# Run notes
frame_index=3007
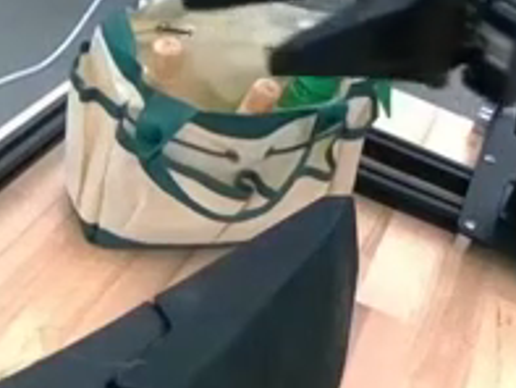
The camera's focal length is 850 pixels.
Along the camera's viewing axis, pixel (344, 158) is 23.7 in out.
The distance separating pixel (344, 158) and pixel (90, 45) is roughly 7.1 in.
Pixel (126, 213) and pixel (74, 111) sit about 2.8 in from each other.
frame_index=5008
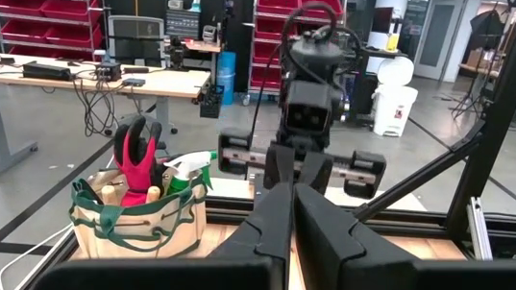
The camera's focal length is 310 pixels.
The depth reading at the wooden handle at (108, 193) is 16.6 in.
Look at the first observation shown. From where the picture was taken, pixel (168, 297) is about 3.3 in away.
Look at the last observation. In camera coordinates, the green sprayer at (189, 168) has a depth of 20.8 in.
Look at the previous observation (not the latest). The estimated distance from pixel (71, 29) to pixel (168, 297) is 95.1 in.
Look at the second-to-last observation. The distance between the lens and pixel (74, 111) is 22.8 in.
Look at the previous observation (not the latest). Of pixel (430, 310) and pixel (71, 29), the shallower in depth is pixel (430, 310).
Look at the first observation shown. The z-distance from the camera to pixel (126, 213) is 23.0 in.
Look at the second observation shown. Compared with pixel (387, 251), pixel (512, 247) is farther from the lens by 22.6 in.
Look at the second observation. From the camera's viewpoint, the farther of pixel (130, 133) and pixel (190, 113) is pixel (190, 113).
